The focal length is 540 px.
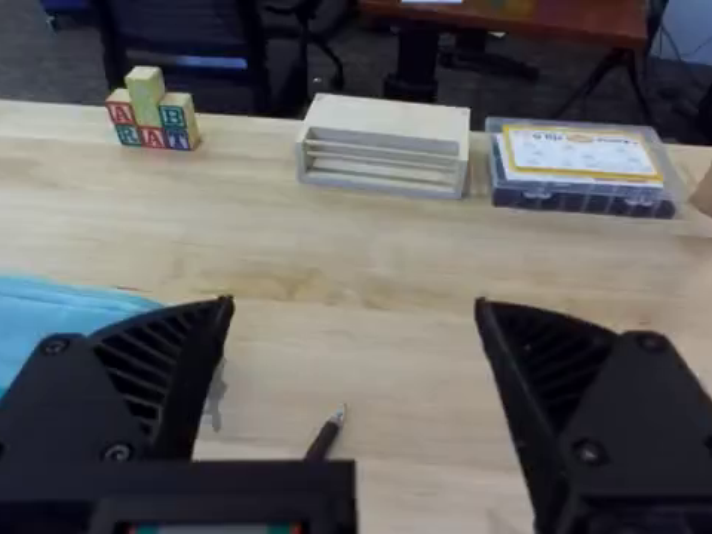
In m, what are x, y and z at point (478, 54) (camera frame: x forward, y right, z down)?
(2.764, 0.624, -1.089)

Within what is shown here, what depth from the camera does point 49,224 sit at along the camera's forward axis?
549mm

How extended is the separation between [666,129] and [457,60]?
1.03m

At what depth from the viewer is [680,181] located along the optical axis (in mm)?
577

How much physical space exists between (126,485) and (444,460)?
31.9cm

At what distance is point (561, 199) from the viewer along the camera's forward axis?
22.65 inches

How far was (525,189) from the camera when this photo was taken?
0.57 metres

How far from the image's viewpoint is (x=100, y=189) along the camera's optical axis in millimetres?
592

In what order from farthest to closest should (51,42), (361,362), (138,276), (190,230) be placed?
(51,42) → (190,230) → (138,276) → (361,362)

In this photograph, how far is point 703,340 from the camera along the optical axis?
18.31 inches

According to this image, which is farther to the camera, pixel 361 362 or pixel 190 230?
pixel 190 230

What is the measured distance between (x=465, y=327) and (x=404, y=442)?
122mm

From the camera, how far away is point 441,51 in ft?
9.33

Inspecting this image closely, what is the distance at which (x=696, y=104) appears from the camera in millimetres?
2481

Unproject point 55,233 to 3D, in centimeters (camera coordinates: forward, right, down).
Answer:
(53.8, -30.0, -3.3)

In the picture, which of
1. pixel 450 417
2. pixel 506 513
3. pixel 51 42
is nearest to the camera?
pixel 506 513

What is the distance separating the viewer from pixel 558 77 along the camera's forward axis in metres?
2.69

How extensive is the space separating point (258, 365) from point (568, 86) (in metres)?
2.63

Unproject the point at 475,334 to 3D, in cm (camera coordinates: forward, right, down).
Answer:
(46.4, 10.1, 5.7)

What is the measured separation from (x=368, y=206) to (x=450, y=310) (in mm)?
161

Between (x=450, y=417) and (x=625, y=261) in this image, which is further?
(x=625, y=261)

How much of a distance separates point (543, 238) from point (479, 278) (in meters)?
0.10

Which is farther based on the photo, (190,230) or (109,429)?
(190,230)
